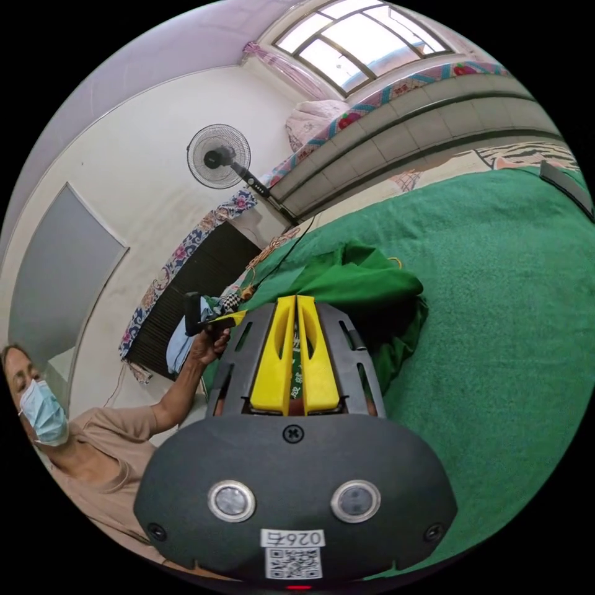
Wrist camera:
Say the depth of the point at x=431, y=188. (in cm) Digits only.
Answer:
31.8
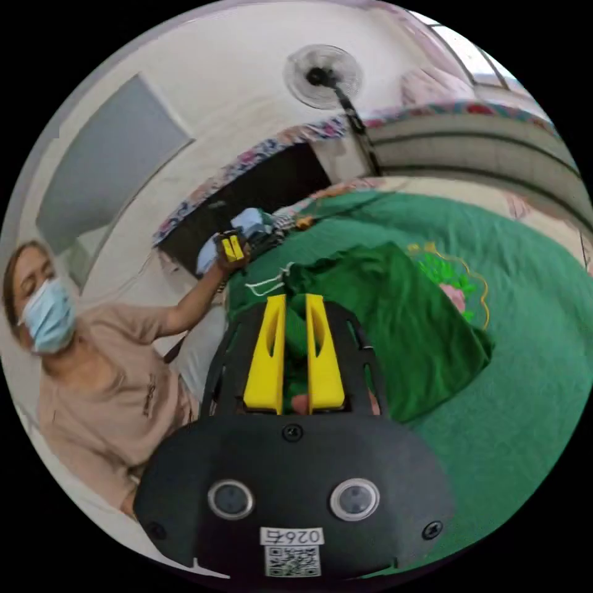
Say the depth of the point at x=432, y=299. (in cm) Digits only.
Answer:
24.5
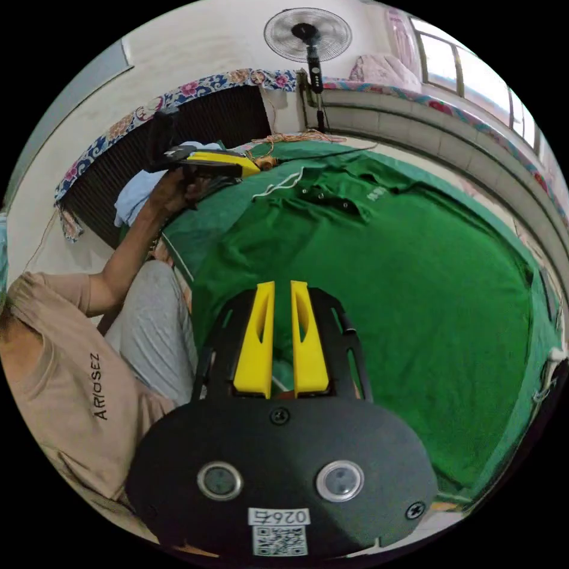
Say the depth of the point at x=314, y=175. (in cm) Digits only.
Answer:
44.3
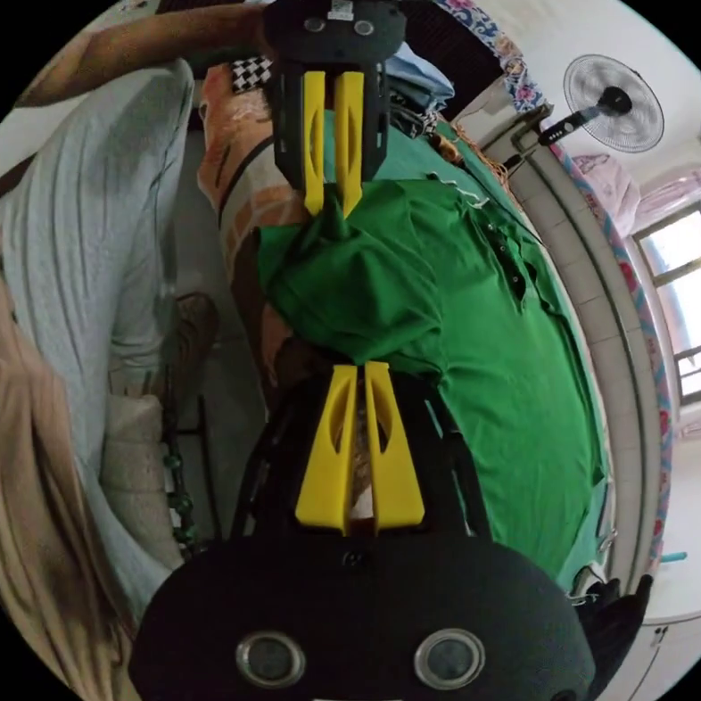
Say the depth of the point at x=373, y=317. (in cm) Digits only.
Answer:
21.6
